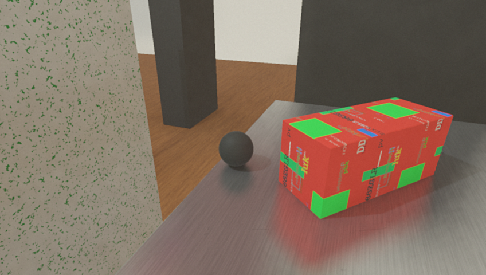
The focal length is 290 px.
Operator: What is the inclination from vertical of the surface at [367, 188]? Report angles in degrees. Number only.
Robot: 0
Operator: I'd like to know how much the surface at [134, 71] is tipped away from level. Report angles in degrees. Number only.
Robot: 90
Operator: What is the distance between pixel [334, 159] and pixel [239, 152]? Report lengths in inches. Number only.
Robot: 4.7
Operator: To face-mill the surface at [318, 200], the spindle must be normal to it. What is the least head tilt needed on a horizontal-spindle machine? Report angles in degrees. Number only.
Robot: 0
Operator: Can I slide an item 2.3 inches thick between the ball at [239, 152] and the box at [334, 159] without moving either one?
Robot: no
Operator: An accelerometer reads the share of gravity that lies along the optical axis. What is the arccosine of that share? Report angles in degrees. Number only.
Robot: 65
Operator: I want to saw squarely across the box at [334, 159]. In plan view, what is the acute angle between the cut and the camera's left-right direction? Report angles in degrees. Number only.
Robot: 63
